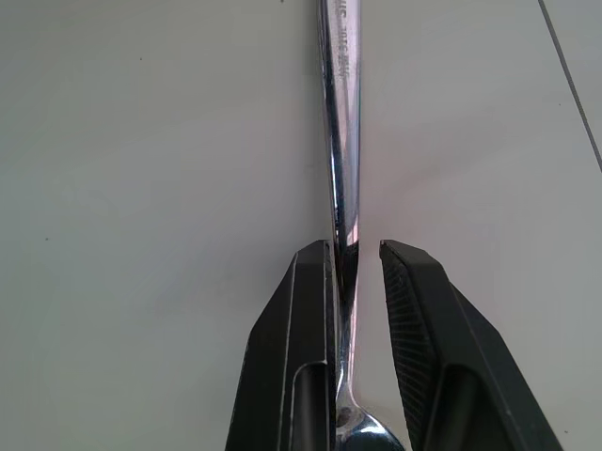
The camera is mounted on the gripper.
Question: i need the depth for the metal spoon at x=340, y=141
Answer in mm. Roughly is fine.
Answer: 93

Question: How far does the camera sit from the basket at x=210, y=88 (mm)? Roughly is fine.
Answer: Not in the image.

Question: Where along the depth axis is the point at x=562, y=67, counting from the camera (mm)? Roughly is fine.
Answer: 126

